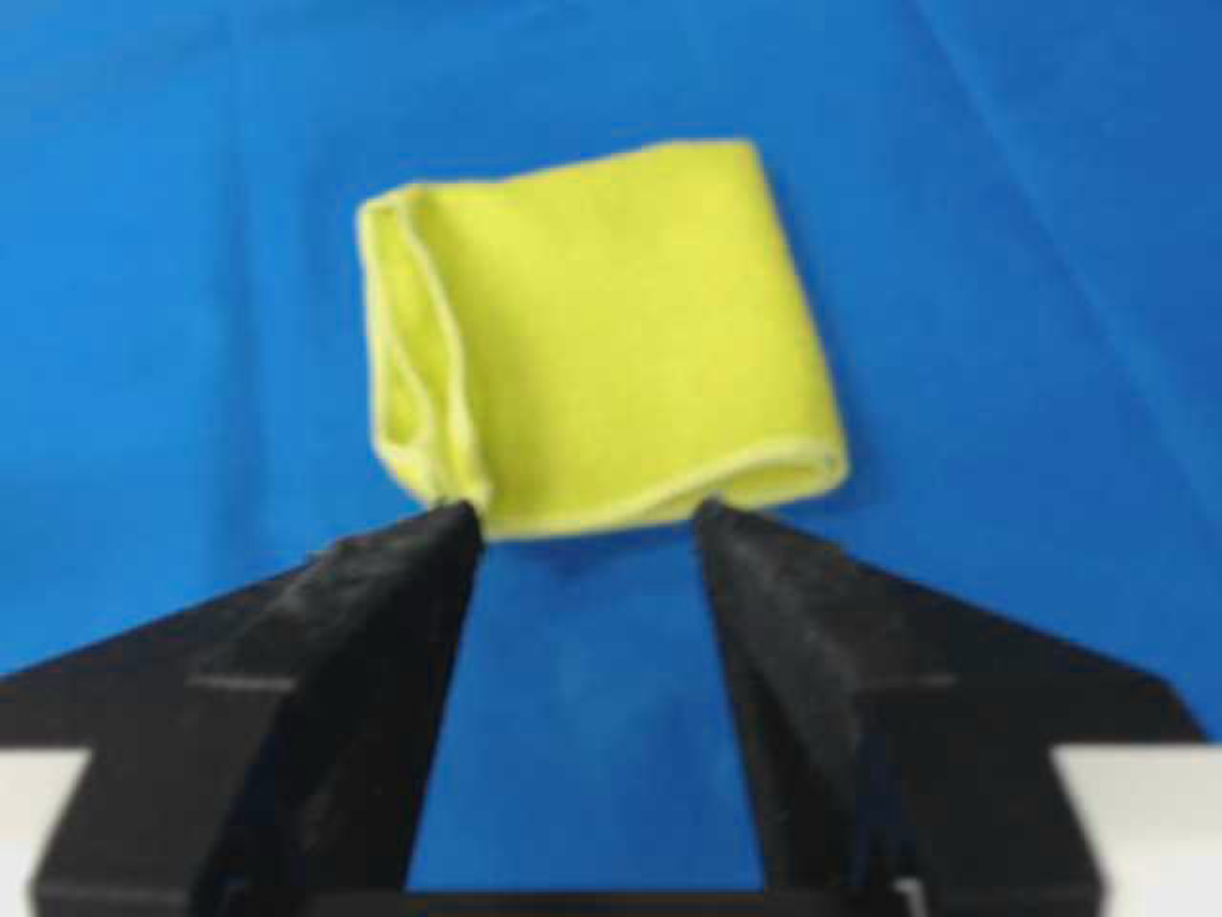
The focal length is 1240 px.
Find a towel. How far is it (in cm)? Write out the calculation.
Position in the image: (596, 358)
Opposite edges: (371, 379), (808, 309)
Apparent size = √((808 - 371)² + (379 - 309)²) = 443 px
Physical size ≈ 14.5 cm
Distance = focal length × physical size / apparent size = 1240 × 14.5 / 443 = 40.6 cm
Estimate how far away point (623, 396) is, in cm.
39.2
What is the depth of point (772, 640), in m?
0.119
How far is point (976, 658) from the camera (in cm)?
9.4
